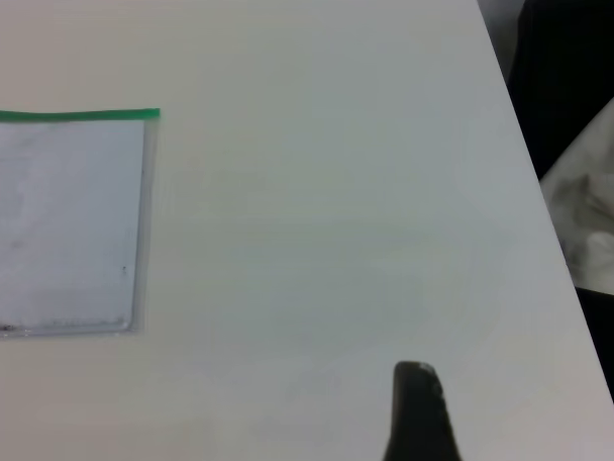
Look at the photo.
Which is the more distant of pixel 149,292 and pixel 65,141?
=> pixel 65,141
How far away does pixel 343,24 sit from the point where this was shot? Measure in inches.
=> 27 inches
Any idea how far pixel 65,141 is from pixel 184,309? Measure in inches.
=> 8 inches
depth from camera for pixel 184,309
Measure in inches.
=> 20 inches
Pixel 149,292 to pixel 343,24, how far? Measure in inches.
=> 15 inches
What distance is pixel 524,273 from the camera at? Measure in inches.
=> 21 inches
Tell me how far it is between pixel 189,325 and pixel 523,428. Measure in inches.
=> 11 inches
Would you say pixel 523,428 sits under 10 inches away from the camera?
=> no
